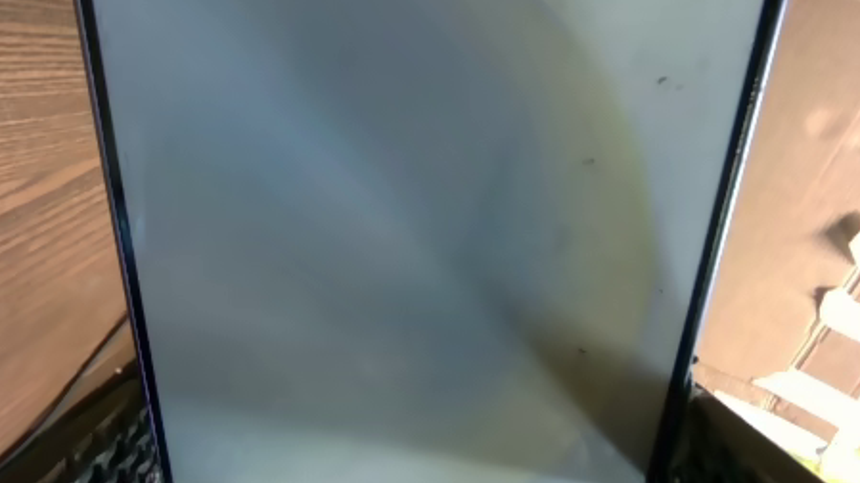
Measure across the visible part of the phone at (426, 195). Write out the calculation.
Actual size ≈ 7.6 cm
Edge pixels: (110, 195), (730, 195)
Size in pixels = 730 − 110 = 620 px
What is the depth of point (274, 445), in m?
0.092
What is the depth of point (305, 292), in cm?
8.2
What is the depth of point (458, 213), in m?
0.077
